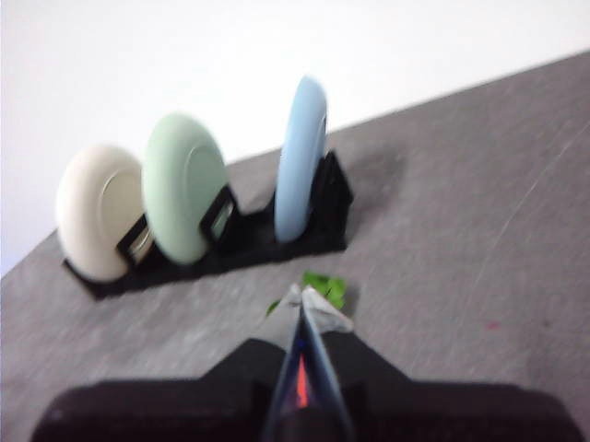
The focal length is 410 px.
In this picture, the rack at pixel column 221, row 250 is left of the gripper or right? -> Left.
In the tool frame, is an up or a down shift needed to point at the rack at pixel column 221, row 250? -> Down.
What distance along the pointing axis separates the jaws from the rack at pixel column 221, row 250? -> 14.9 in.
